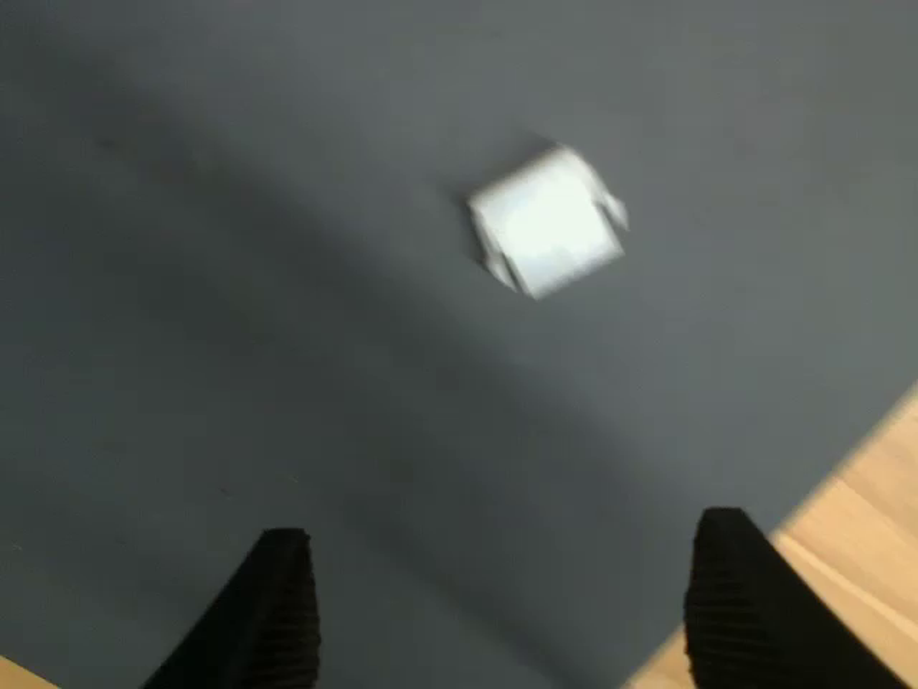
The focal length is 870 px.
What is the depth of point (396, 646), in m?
0.24
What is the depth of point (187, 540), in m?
0.23
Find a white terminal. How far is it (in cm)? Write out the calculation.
Pixel: (547, 221)
Opposite edges: (485, 258), (607, 191)
Apparent size = sqrt((607 - 485)^2 + (258 - 191)^2) = 139 px
Actual size ≈ 3.1 cm
Depth = focal length * actual size / apparent size = 870 * 3.1 / 139 = 19.4 cm
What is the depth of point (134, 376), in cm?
21.2
